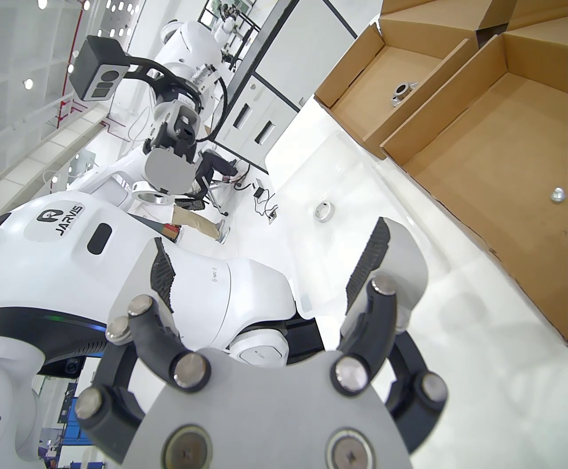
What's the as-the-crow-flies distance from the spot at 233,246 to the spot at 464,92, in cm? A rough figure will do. 240 centimeters
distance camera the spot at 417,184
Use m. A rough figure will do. 0.30 meters
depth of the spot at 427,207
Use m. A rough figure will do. 0.31 meters
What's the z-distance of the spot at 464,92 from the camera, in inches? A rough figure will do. 11 inches
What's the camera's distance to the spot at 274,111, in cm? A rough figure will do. 97 centimeters
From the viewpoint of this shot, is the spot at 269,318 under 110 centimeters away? Yes
